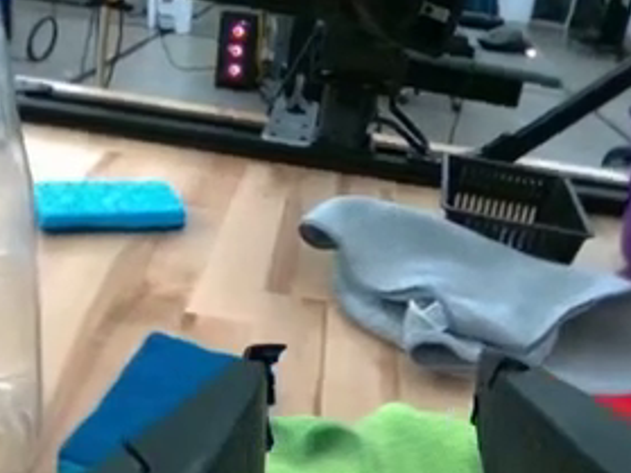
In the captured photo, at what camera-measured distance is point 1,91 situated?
0.248m

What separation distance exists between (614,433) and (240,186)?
59.7cm

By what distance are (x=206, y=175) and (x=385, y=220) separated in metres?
0.228

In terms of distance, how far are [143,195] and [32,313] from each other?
0.303 metres

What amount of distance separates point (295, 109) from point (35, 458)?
582mm

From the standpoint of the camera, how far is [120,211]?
1.753 ft

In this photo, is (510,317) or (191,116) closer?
(510,317)

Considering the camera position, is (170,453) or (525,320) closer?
(170,453)

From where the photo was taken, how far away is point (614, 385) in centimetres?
44.0

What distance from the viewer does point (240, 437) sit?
0.079 m

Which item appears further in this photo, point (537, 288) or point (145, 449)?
point (537, 288)

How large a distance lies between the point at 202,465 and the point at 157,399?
0.281 metres

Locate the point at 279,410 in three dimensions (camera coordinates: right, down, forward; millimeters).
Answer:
(-18, 88, 370)

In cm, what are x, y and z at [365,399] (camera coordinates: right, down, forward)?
(2.6, 8.7, 38.9)

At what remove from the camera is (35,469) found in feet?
1.003

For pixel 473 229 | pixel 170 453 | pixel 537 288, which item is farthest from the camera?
pixel 473 229

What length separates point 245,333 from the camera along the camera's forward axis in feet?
1.419

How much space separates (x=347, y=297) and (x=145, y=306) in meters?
0.129

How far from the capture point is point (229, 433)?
76 millimetres

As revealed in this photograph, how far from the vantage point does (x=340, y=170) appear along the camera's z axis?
74.7 cm

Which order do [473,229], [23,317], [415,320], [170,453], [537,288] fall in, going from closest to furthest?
[170,453] < [23,317] < [415,320] < [537,288] < [473,229]

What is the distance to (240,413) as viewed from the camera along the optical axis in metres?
0.082

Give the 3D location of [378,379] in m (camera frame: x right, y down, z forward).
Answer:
(0.035, 0.080, 0.410)
